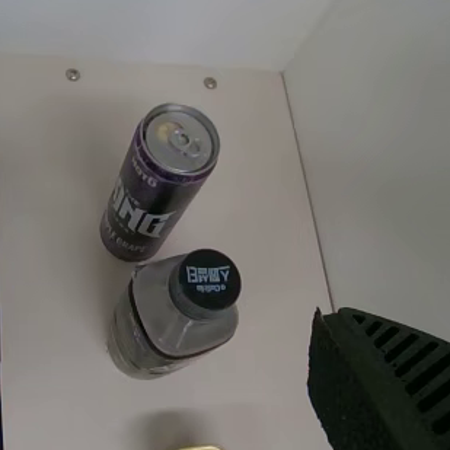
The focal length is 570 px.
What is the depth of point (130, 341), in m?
0.392
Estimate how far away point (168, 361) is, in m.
0.375
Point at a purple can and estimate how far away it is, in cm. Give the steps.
Position in the image: (172, 156)
Edge pixels: (124, 161), (188, 205)
Apparent size = sqrt((188 - 124)**2 + (205 - 161)**2) = 78 px
Physical size ~ 5.3 cm
Depth = focal length * physical size / apparent size = 570 * 5.3 / 78 = 38.7 cm
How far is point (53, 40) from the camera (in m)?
0.526
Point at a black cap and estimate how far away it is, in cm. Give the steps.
Position in the image: (207, 275)
Edge pixels: (178, 280), (239, 280)
Apparent size = 239 - 178 = 61 px
Physical size ~ 3.7 cm
Depth = focal length * physical size / apparent size = 570 * 3.7 / 61 = 34.6 cm
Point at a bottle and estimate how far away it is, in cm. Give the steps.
Position in the image: (175, 313)
Edge pixels: (160, 261), (187, 362)
Apparent size = sqrt((187 - 160)**2 + (362 - 261)**2) = 105 px
Physical size ~ 6.7 cm
Depth = focal length * physical size / apparent size = 570 * 6.7 / 105 = 36.4 cm
